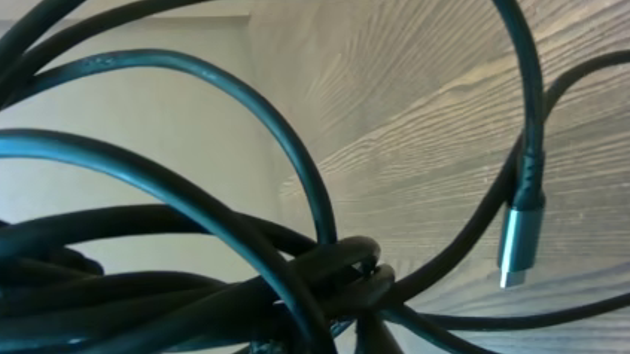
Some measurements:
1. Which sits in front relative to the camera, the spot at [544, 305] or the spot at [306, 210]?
spot at [544, 305]
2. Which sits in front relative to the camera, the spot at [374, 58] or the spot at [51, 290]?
spot at [51, 290]
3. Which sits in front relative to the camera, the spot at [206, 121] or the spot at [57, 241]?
spot at [57, 241]
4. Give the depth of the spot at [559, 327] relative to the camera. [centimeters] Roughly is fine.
36
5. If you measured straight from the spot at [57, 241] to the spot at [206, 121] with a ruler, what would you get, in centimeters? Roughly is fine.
99
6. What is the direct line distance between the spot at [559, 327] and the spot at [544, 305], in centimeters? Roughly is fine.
2
